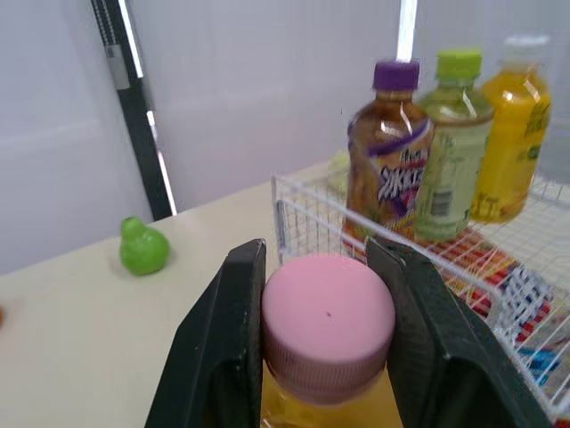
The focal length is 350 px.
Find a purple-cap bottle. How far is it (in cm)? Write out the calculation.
Position in the image: (394, 76)
Edge pixels: (374, 76), (418, 76)
Size in the image = 418 - 374 = 44 px
True size ≈ 2.8 cm
Distance = focal length · true size / size in the image = 350 · 2.8 / 44 = 22.3 cm
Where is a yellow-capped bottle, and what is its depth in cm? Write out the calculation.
Position in the image: (517, 93)
Edge pixels: (505, 220), (521, 36)
Size in the image = √((521 - 505)² + (220 - 36)²) = 185 px
True size ≈ 15.9 cm
Distance = focal length · true size / size in the image = 350 · 15.9 / 185 = 30.1 cm
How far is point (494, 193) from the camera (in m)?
0.321
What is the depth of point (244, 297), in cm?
6.8
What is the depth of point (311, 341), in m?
0.071
